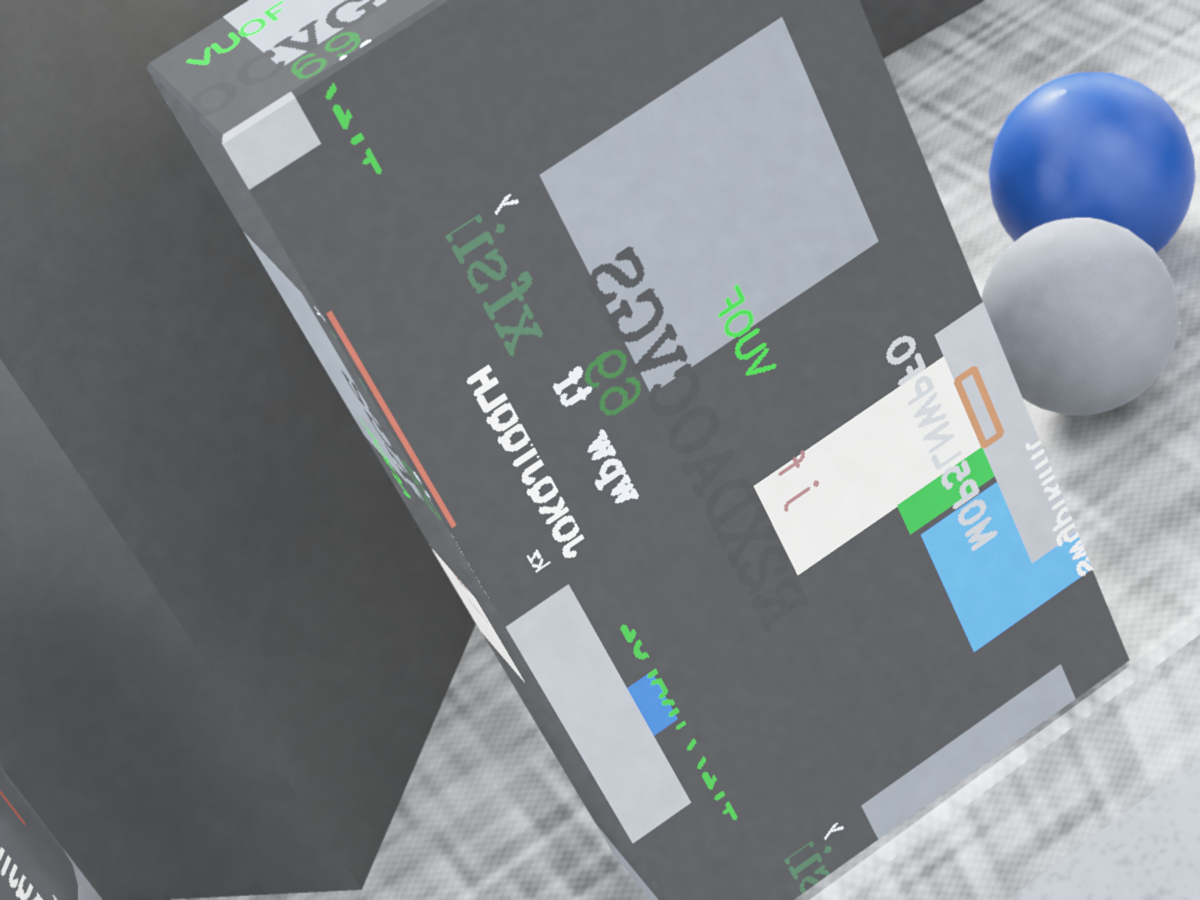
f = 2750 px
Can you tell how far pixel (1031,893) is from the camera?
155.1 cm.
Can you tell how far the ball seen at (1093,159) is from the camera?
56.6 cm.
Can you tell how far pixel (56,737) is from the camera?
53.5 cm.
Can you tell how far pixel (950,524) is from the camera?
47.1 cm.
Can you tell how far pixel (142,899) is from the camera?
56.6 cm.
